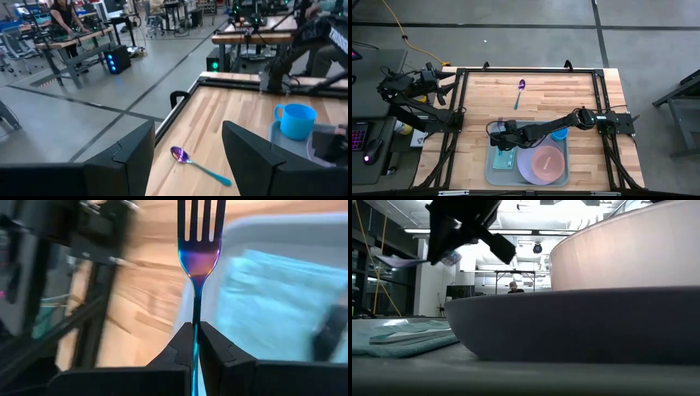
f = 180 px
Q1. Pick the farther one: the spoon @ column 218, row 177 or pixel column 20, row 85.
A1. Pixel column 20, row 85

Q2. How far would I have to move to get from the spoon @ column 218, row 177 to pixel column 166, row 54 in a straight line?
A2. 13.0 ft

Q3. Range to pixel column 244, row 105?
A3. 2.5 ft

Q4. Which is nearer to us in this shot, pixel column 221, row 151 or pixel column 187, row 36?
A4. Pixel column 221, row 151

